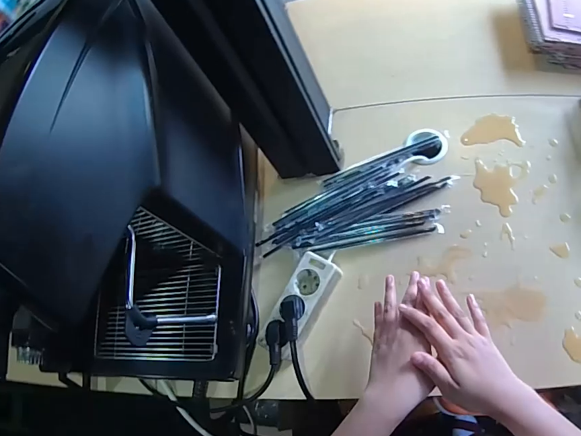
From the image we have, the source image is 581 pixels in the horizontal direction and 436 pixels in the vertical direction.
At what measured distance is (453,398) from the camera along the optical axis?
37.5cm

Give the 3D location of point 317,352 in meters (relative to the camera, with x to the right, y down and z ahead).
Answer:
(0.035, 0.188, 0.558)

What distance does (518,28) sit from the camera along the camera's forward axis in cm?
66.1

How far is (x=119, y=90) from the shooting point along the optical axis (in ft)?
1.125

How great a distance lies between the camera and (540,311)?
0.466 metres

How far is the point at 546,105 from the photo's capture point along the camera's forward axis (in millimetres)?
586

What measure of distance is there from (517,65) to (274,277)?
56.8cm

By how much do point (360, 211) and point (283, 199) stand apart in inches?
5.62

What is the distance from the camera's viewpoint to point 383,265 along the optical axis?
1.868 feet

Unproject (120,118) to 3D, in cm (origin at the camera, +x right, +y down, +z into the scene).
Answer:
(-15.4, -9.4, 34.3)

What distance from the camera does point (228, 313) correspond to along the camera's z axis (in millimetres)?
549

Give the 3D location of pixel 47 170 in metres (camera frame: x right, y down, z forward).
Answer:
(-0.183, -0.044, 0.270)

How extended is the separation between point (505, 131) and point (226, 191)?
43.6 cm

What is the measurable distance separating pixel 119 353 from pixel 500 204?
61.0 centimetres

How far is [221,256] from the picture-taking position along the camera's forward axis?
0.568 metres

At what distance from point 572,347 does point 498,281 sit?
13.9cm

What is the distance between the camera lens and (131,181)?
1.146 ft
